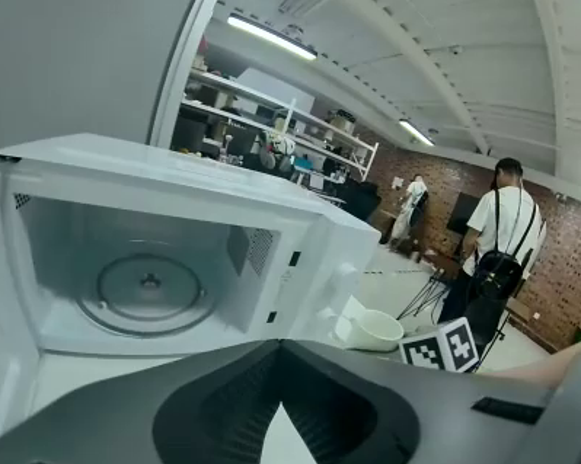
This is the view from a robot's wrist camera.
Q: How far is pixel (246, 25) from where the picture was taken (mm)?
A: 2070
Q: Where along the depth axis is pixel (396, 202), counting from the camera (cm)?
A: 575.5
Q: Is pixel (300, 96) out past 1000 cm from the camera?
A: No.
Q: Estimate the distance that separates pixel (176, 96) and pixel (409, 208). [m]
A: 5.648
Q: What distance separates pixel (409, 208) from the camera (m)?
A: 5.084
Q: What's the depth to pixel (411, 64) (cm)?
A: 249.2
